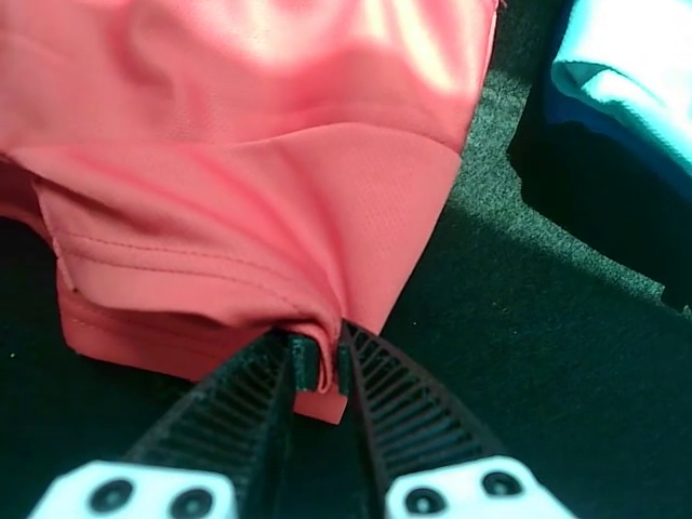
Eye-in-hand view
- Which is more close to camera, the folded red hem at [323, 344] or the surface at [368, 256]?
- The folded red hem at [323, 344].
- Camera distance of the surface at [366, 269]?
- Roughly 16.2 centimeters.
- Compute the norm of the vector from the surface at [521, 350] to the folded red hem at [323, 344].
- Roughly 12.9 centimeters.
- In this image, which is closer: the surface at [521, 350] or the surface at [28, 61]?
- The surface at [28, 61].
